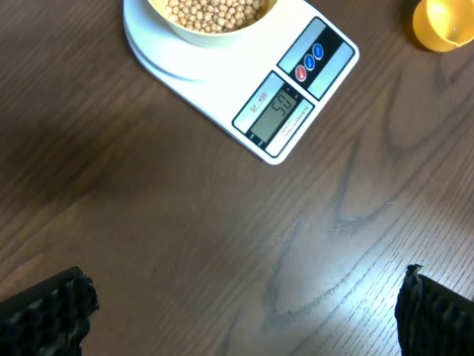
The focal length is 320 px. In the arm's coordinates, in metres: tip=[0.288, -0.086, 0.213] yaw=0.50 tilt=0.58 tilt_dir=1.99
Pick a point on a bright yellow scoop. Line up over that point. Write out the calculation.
Bright yellow scoop: at (448, 20)
Where the gripper would land: (234, 240)
Offset right in the image ≈ 0.222 m
Offset up in the image ≈ 0.233 m
Image right, in the arm's axes = (cos(yaw), sin(yaw)) = (cos(0.50), sin(0.50)) = (0.878, 0.479)
Image up, in the arm's axes = (-sin(yaw), cos(yaw)) = (-0.479, 0.878)
Move = offset right · image right + offset up · image up = 0.222 · (0.878, 0.479) + 0.233 · (-0.479, 0.878) = (0.083, 0.311) m
Goal = tip + move = (0.288, -0.086) + (0.083, 0.311) = (0.371, 0.225) m
Distance to move = √(0.083² + 0.311²) = 0.322 m
Lined up before the move (within 0.02 m)? 0.322 ≥ 0.02, so no
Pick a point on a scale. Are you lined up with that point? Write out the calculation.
Scale: at (260, 83)
Where the gripper would land: (234, 240)
Offset right in the image ≈ 0.020 m
Offset up in the image ≈ 0.150 m
Image right, in the arm's axes = (cos(yaw), sin(yaw)) = (cos(0.50), sin(0.50)) = (0.878, 0.479)
Image up, in the arm's axes = (-sin(yaw), cos(yaw)) = (-0.479, 0.878)
Move = offset right · image right + offset up · image up = 0.020 · (0.878, 0.479) + 0.150 · (-0.479, 0.878) = (-0.054, 0.141) m
Goal = tip + move = (0.288, -0.086) + (-0.054, 0.141) = (0.234, 0.055) m
Distance to move = √((-0.054)² + 0.141²) = 0.151 m
Lined up (within 0.02 m)? 0.151 ≥ 0.02, so no
